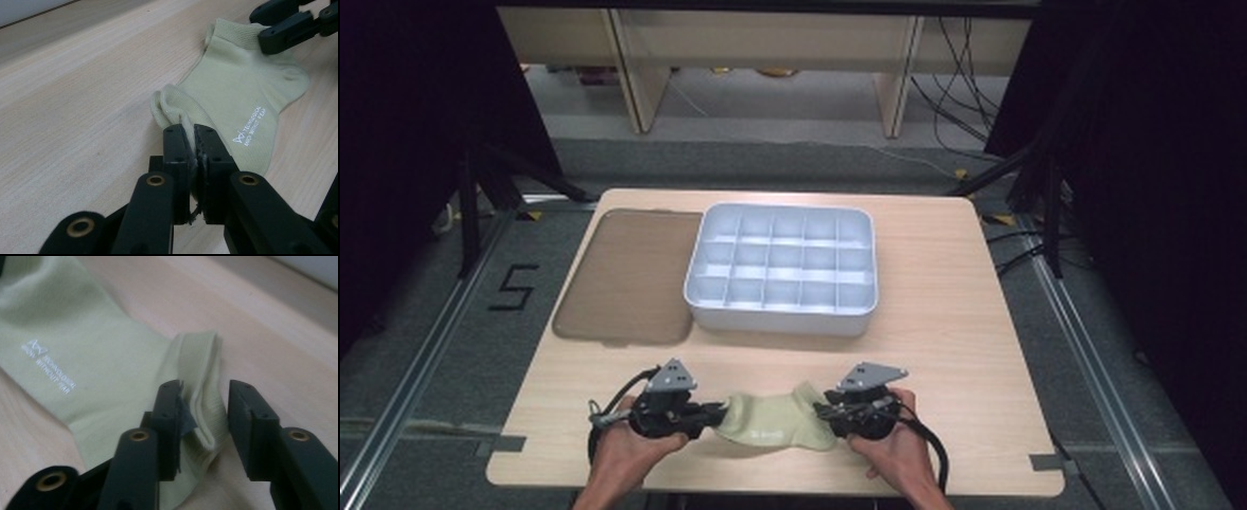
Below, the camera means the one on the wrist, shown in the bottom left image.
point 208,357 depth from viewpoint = 10.8cm.
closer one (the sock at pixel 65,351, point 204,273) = The sock at pixel 65,351.
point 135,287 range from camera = 18.4cm.
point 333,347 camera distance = 13.3cm.
